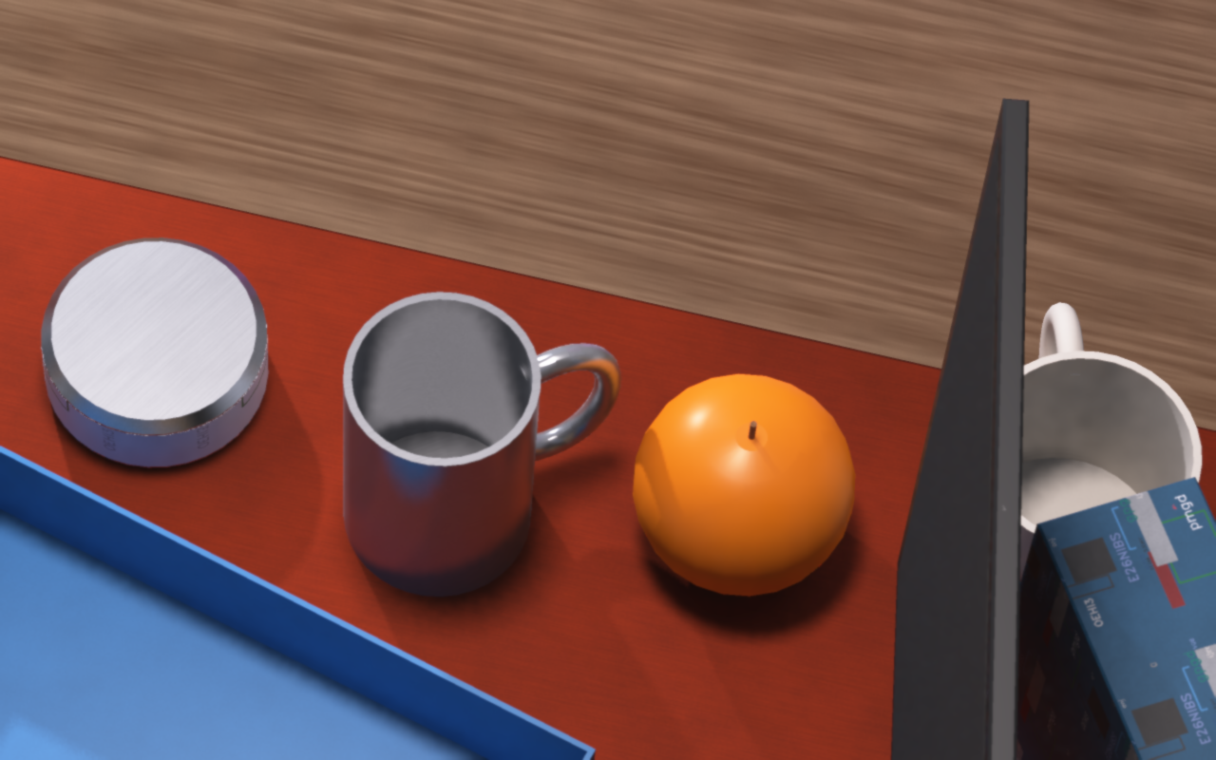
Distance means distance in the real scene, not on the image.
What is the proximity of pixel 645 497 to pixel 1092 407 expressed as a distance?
0.569 feet

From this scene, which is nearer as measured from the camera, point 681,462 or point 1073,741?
point 1073,741

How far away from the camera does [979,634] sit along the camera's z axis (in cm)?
137.3

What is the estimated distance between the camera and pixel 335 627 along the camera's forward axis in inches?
68.41

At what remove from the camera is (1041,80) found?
2791mm

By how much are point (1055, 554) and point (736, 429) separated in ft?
0.646

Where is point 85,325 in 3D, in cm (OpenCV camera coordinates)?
(-19.7, -2.1, 180.8)

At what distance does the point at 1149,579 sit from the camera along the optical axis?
1587 millimetres

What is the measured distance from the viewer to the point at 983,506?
139.1 cm

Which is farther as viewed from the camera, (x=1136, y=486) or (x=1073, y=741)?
(x=1136, y=486)

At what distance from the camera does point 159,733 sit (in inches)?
69.47

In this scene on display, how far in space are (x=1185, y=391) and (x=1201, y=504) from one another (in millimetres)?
1103

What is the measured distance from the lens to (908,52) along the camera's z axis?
2.795 meters

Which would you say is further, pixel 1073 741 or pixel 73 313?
pixel 73 313

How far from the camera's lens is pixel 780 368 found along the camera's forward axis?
1.854 m

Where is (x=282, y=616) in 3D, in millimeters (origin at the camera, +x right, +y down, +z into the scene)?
(-119, 86, 1753)

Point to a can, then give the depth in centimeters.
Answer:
[155,351], 180.4 centimeters

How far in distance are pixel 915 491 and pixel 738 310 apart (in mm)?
1061
